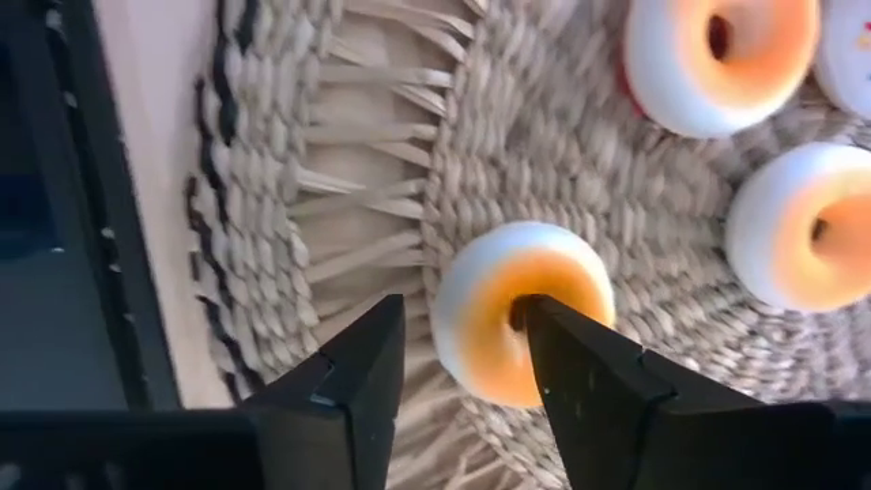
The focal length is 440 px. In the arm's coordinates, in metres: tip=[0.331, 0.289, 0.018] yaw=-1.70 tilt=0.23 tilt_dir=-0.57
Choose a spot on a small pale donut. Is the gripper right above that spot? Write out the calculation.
Small pale donut: pixel (531, 257)
Going straight down, the gripper lands at: (476, 316)
Gap right in the picture ~ 0.013 m
Gap up in the picture ~ 0.014 m
Picture right, in the arm's axes = (cos(yaw), sin(yaw)) = (cos(-1.70), sin(-1.70)) = (-0.129, -0.992)
Picture up, in the arm's axes = (-sin(yaw), cos(yaw)) = (0.992, -0.129)
Move = gap right * picture right + gap up * picture up = 0.013 * (-0.129, -0.992) + 0.014 * (0.992, -0.129) = (0.012, -0.015) m
New position = tip + move = (0.331, 0.289) + (0.012, -0.015) = (0.343, 0.274) m
Distance to move = sqrt(0.012**2 + (-0.015)**2) = 0.019 m
Lined up (within 0.02 m)? 0.019 < 0.02, so yes
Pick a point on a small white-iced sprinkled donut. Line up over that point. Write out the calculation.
Small white-iced sprinkled donut: pixel (841, 67)
Going straight down, the gripper lands at: (476, 316)
Gap right in the picture ~ 0.103 m
Gap up in the picture ~ 0.064 m
Picture right, in the arm's axes = (cos(yaw), sin(yaw)) = (cos(-1.70), sin(-1.70)) = (-0.129, -0.992)
Picture up, in the arm's axes = (-sin(yaw), cos(yaw)) = (0.992, -0.129)
Move = gap right * picture right + gap up * picture up = 0.103 * (-0.129, -0.992) + 0.064 * (0.992, -0.129) = (0.050, -0.110) m
New position = tip + move = (0.331, 0.289) + (0.050, -0.110) = (0.381, 0.179) m
Distance to move = sqrt(0.050**2 + (-0.110)**2) = 0.121 m
Lined up before moving (within 0.02 m)? 0.121 >= 0.02, so no
